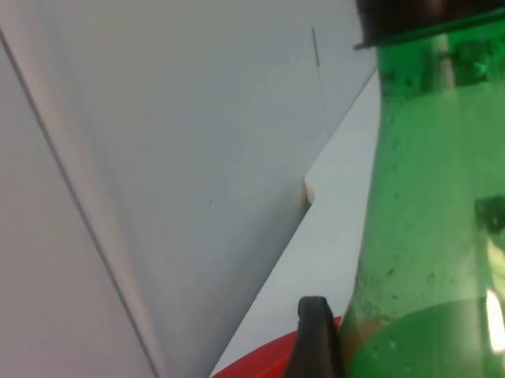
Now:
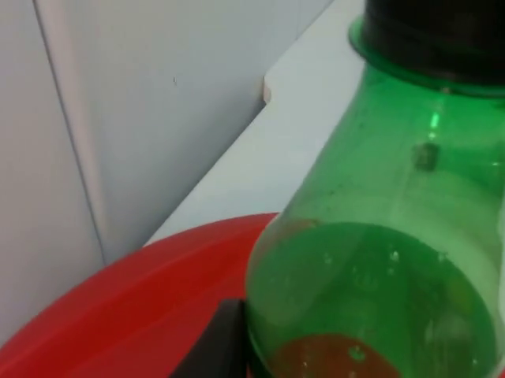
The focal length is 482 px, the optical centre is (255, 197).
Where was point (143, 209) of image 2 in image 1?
[200, 336]
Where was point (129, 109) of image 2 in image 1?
[167, 236]
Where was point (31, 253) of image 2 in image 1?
out of view
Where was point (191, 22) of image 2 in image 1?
[217, 144]
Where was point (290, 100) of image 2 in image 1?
[334, 195]
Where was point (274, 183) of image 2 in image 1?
[332, 281]
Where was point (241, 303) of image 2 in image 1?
on the gripper
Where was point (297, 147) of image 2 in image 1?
[350, 240]
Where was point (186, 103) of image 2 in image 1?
[227, 219]
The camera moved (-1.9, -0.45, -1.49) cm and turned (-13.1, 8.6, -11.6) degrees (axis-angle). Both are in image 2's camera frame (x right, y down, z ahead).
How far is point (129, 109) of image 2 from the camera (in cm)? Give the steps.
Same point in image 1: (167, 236)
Lens distortion: small
With the camera's turn undone = (167, 236) rotated by (13.1, -8.6, 11.6) degrees = (93, 98)
Shift in x = 93 - 129 = -36 px
Pixels from centre = 93 - 255 = -162 px
Depth = (focal length * move right - pixels from centre * move ahead) / shift = (482 * (-1.9) - (-162) * (-1.49)) / (-36) = (-915.8 - 241.38) / (-36) = -1157.18 / (-36) = 32.1 cm
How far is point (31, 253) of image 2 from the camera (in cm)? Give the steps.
Same point in image 1: out of view, so can't triangulate
Estimated depth ≈ 28.0 cm
